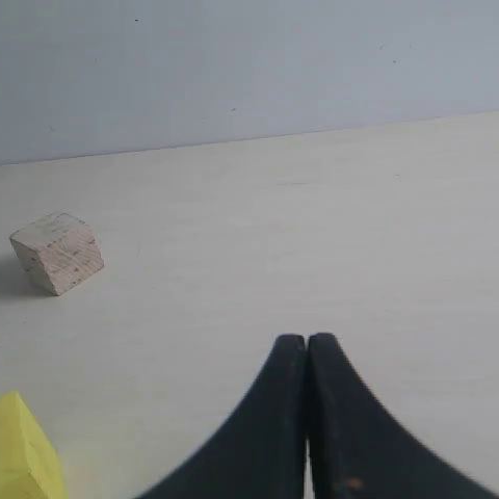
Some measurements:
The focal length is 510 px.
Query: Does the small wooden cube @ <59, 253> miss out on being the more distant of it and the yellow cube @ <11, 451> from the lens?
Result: no
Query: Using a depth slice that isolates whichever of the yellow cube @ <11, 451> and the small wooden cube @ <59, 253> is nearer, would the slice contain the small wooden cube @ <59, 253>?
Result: no
